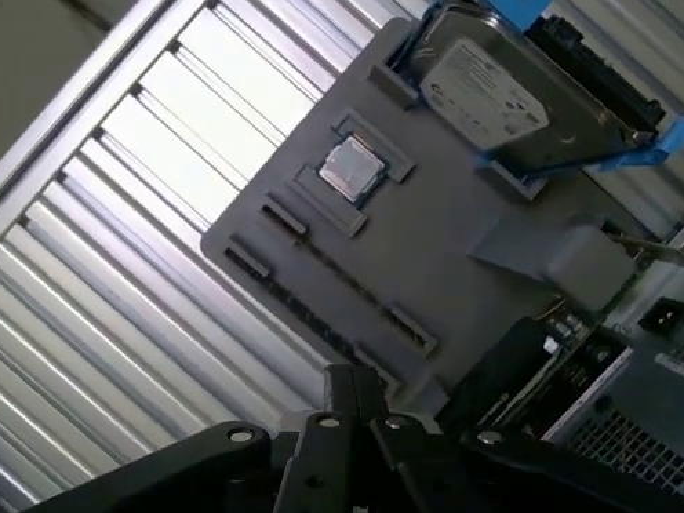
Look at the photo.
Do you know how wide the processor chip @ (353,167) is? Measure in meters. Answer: roughly 0.035 m
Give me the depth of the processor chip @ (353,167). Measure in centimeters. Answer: The processor chip @ (353,167) sits about 35.0 cm away.
